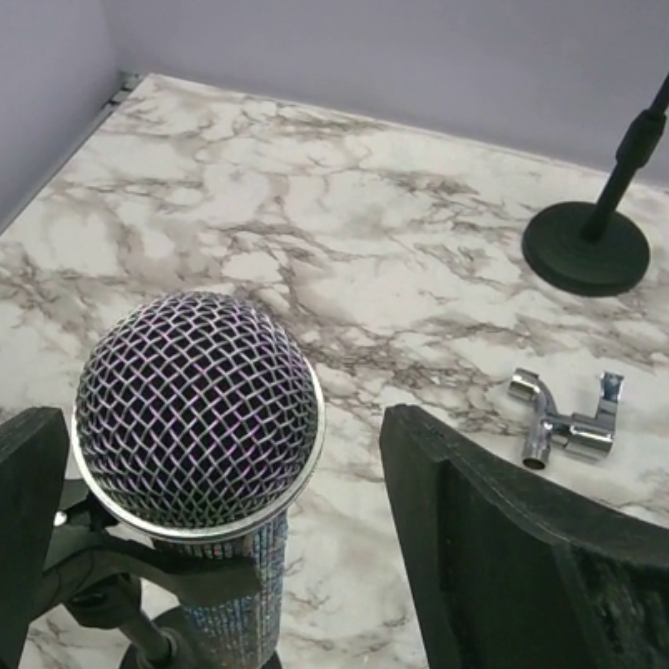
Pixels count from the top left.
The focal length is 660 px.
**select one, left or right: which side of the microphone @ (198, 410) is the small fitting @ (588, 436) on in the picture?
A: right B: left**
A

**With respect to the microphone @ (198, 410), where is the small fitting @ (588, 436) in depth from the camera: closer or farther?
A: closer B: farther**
B

